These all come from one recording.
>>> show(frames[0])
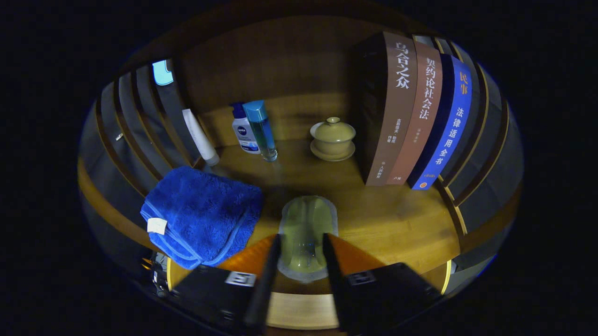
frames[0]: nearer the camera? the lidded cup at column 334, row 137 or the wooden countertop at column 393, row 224 wooden countertop
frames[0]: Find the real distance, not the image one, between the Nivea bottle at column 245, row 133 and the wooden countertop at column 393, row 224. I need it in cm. 32
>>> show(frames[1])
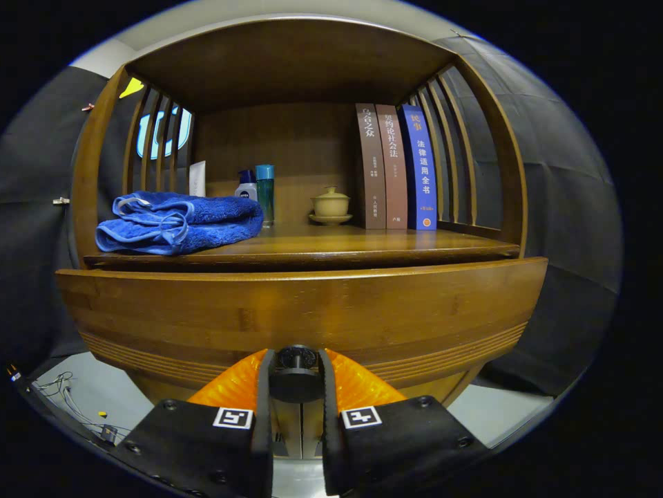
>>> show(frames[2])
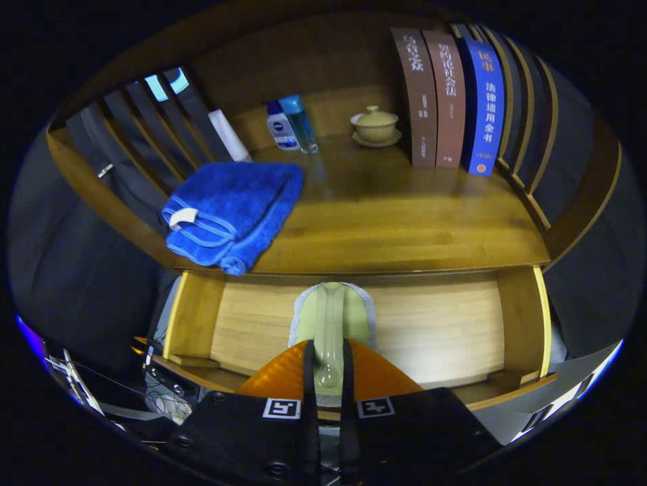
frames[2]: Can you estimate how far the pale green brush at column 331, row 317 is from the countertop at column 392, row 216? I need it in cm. 17
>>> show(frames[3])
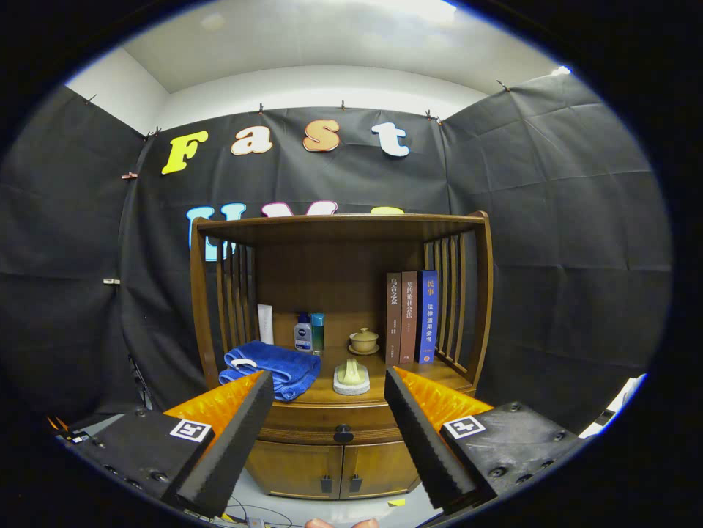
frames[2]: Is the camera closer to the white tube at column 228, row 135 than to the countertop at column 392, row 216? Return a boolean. false
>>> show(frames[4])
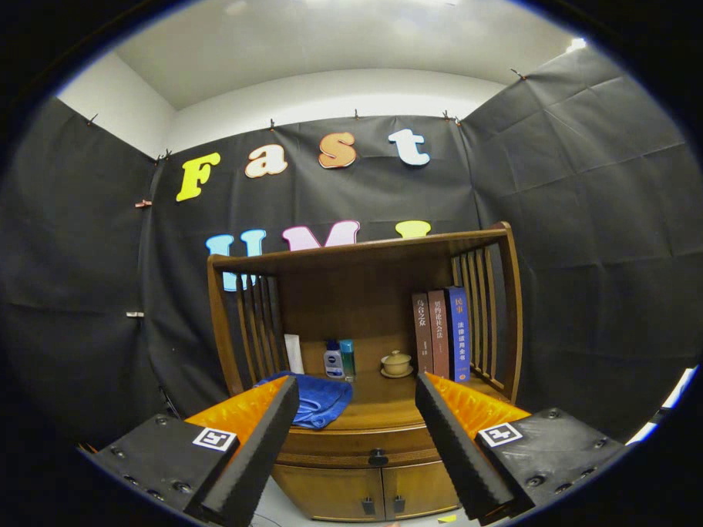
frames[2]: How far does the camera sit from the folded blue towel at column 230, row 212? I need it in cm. 25
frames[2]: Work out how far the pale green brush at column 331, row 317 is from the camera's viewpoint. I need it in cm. 14
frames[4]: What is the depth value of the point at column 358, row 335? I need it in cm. 71
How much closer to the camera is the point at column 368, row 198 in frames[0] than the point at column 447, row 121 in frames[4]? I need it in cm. 99
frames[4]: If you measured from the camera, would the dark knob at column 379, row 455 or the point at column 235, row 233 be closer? dark knob at column 379, row 455
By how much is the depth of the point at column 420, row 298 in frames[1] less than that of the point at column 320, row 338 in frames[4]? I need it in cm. 57
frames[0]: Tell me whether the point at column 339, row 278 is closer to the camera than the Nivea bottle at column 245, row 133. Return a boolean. true
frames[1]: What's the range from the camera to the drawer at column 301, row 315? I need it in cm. 15
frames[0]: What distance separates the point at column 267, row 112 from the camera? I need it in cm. 31
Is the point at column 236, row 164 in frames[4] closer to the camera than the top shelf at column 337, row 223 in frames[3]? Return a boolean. false
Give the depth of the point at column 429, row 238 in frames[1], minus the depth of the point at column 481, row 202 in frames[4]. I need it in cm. -85
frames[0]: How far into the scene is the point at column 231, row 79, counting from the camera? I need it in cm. 25
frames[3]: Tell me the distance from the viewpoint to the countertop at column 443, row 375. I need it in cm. 46
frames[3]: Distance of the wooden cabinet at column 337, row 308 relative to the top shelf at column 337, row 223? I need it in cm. 39
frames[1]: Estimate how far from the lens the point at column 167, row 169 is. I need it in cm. 35
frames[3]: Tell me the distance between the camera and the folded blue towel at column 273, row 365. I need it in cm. 42
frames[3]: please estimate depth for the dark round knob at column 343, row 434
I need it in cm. 34
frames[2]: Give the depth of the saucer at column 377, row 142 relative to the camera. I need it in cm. 34
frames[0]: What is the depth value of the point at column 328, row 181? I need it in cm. 26
